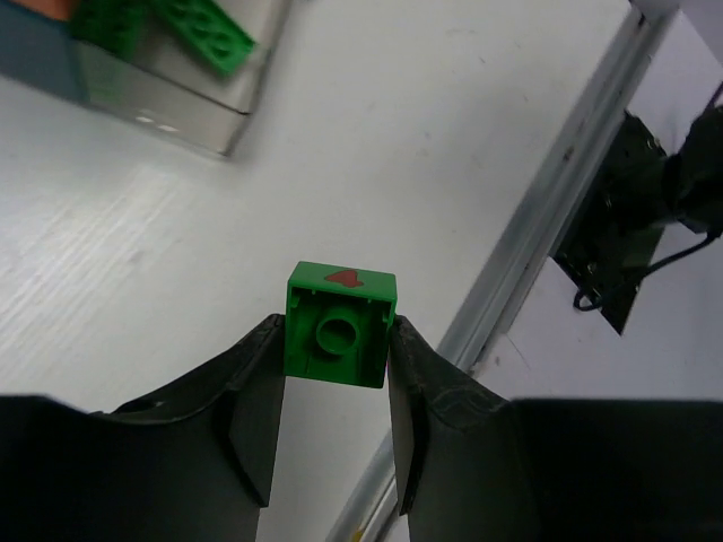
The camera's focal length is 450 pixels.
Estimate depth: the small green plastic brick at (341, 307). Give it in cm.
Looks like 13.4 cm.
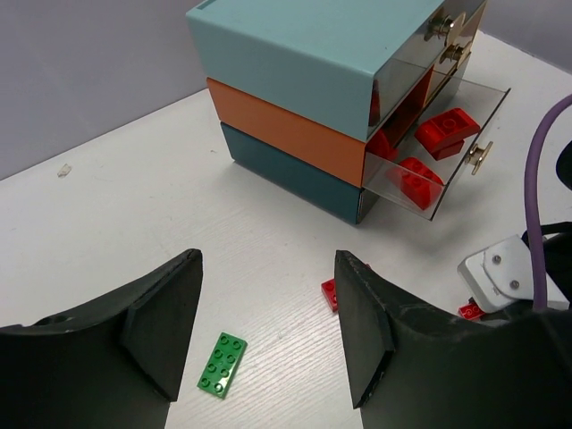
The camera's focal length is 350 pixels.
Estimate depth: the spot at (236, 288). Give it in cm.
Looks like 45.0 cm.
